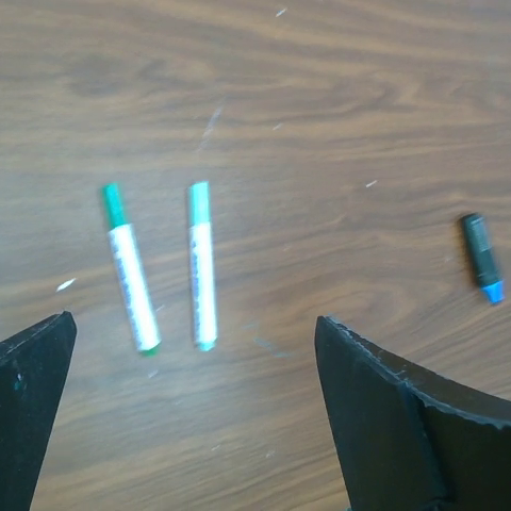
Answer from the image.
Question: From the camera's view, which way, right or left, would the green cap seen at column 110, row 192 need to slide to meet the gripper?
A) left B) right
Answer: B) right

Question: To grab the green cap seen at column 110, row 192, should the gripper move toward the right or left side of the image?
A) left B) right
Answer: A) left

